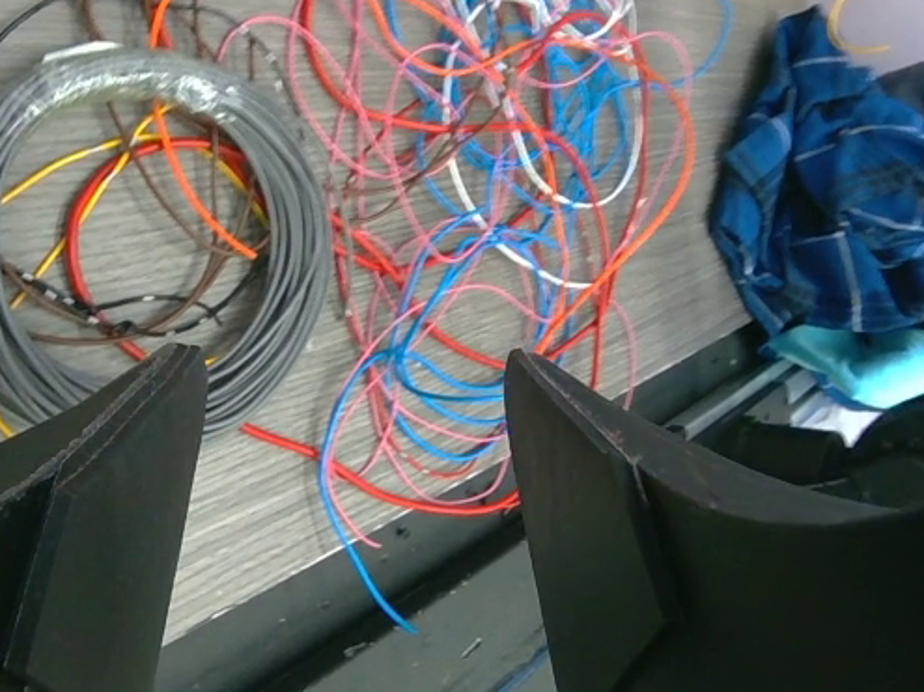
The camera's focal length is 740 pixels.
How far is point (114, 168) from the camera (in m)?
0.212
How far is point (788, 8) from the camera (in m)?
0.610
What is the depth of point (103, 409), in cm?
10.3
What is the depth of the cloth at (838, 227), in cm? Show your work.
Real size ≈ 20.6 cm
Opposite edges: (838, 51), (838, 329)
Size in the image = 329 - 51 = 278 px
Distance = focal length * real size / size in the image = 740 * 20.6 / 278 = 54.8 cm
